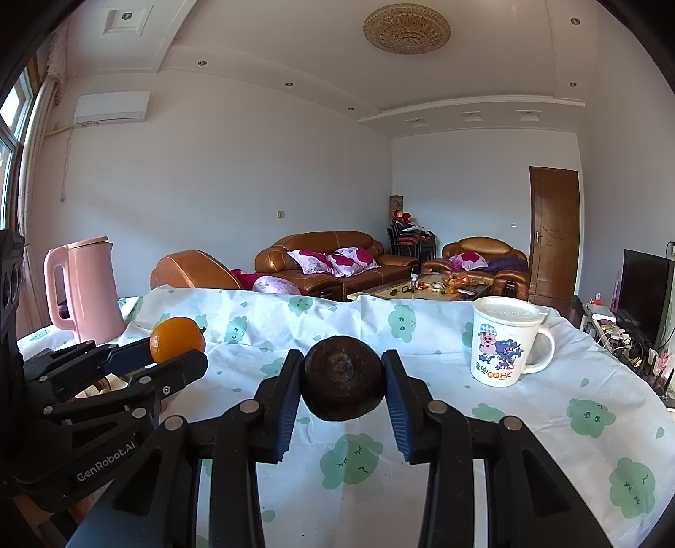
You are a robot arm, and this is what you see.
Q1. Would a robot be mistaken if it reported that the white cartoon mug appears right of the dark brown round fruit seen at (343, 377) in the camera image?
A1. No

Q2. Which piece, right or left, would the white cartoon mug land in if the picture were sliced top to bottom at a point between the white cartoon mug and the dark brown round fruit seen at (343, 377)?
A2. Right

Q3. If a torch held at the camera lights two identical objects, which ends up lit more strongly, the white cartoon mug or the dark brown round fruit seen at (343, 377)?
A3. The dark brown round fruit

